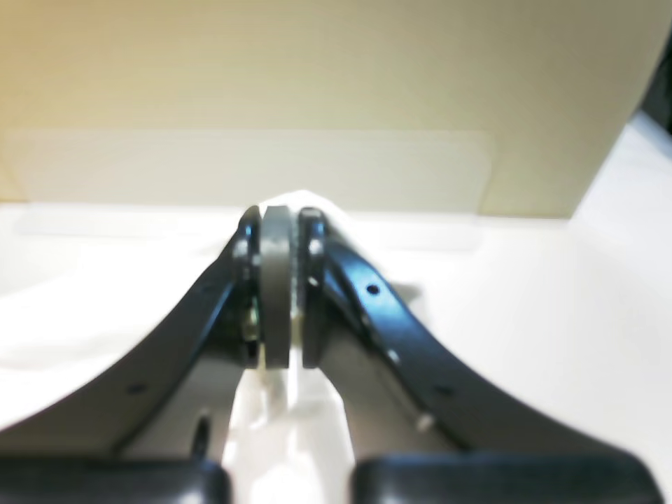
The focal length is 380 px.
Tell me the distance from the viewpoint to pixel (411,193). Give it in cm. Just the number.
41.8
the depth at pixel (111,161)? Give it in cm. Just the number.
38.6
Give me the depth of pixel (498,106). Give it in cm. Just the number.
35.0
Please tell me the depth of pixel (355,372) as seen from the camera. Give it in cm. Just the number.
8.3
